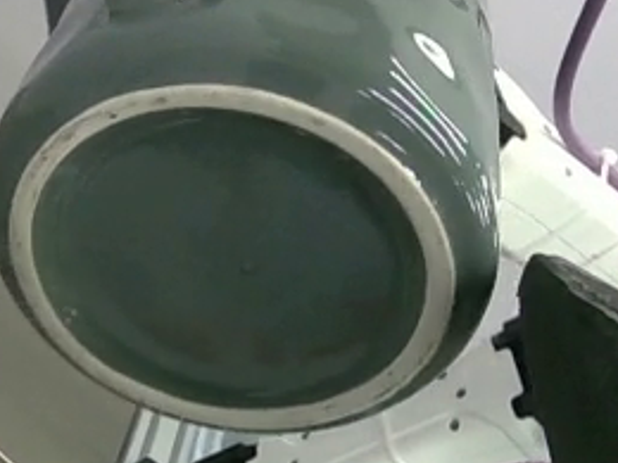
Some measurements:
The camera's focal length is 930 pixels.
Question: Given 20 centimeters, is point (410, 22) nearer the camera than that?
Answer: yes

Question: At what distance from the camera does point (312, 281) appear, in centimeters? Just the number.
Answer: 14.3

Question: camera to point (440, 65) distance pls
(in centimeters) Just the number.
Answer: 13.9

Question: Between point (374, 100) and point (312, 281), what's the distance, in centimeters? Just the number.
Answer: 3.2

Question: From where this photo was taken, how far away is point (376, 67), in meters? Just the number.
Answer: 0.128

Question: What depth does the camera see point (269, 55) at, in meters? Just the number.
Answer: 0.123

